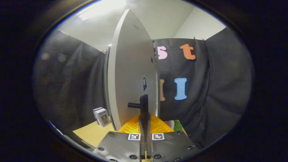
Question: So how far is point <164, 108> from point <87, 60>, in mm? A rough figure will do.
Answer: 1331 mm

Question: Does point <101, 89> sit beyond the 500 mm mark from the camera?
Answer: Yep

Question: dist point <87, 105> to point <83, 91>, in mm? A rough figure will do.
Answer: 228 mm

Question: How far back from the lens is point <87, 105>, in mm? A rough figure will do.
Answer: 732 mm

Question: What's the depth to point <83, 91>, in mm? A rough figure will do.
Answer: 706 mm

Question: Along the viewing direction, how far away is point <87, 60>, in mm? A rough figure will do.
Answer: 779 mm

